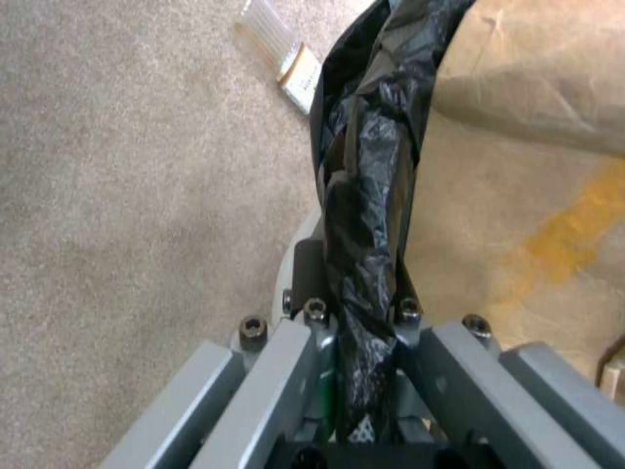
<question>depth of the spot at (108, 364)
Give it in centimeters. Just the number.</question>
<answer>27.6</answer>
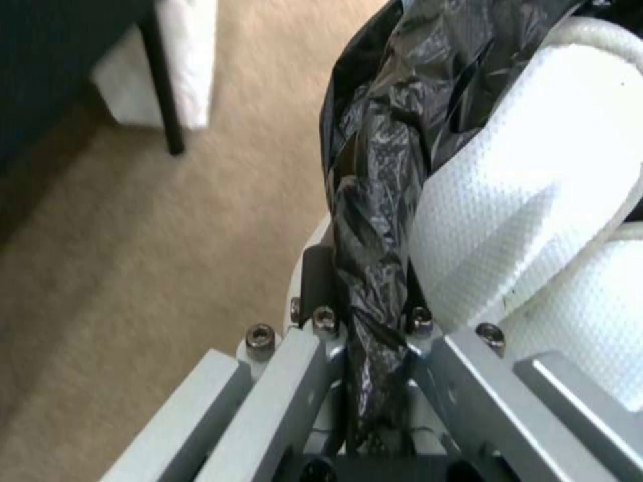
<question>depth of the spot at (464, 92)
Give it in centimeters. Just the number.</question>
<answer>11.1</answer>
